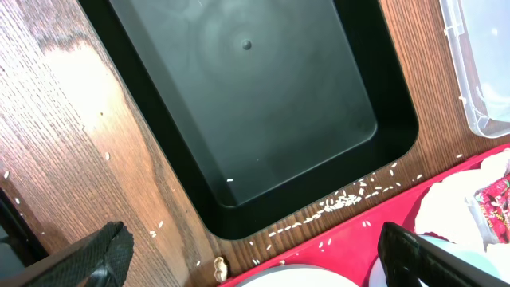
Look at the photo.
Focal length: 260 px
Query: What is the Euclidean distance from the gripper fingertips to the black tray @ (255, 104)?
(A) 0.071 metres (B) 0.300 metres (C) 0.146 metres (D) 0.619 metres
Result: C
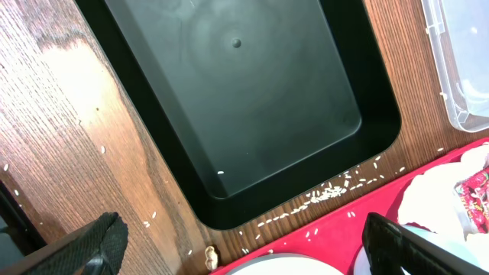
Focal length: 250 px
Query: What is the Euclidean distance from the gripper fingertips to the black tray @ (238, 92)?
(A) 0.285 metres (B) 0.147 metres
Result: B
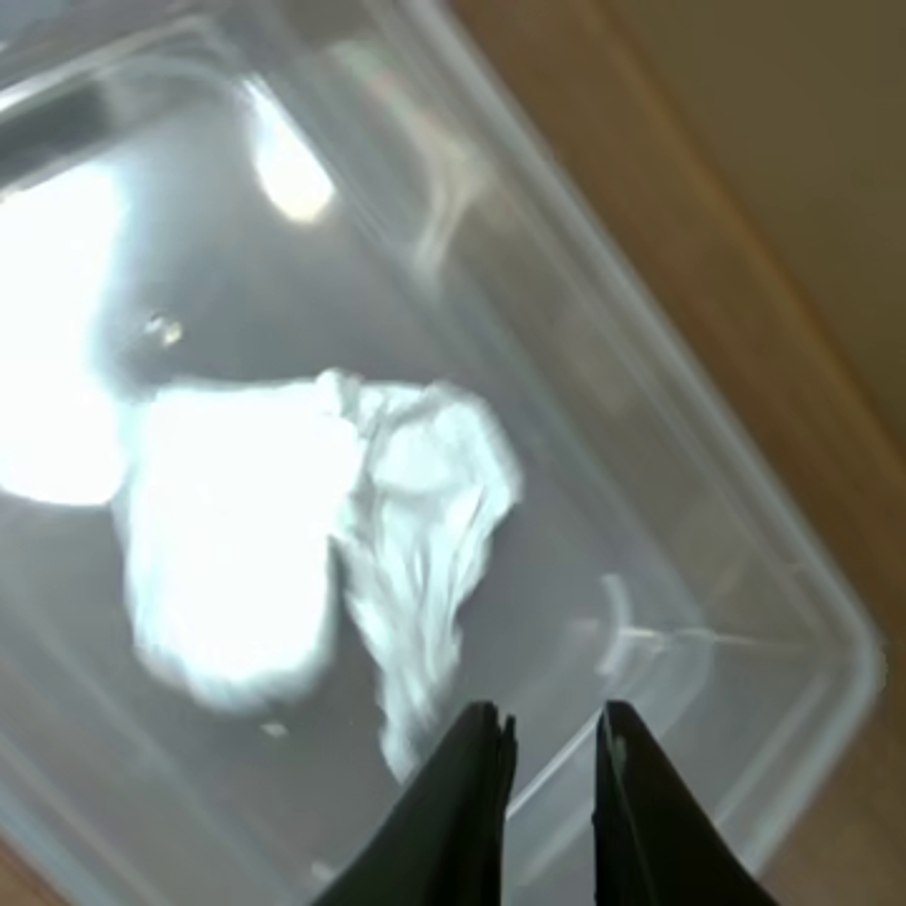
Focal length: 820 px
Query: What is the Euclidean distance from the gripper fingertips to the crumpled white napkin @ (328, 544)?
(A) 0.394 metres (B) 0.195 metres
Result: B
